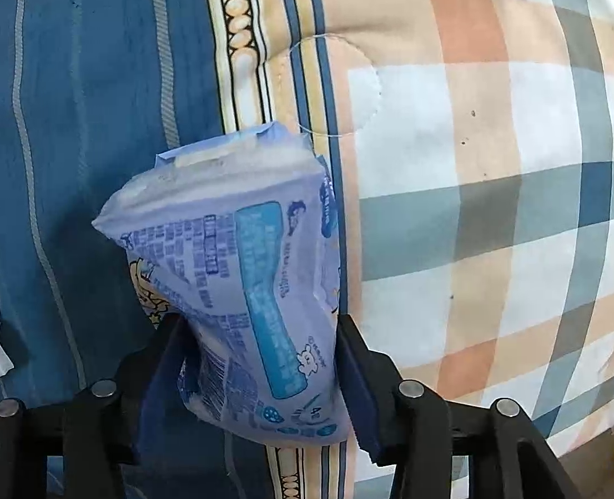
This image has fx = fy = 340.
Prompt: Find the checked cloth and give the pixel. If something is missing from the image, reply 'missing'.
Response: (x=509, y=168)

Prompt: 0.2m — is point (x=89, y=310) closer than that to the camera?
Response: Yes

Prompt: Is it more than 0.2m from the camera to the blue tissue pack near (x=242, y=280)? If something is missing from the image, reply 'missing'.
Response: No

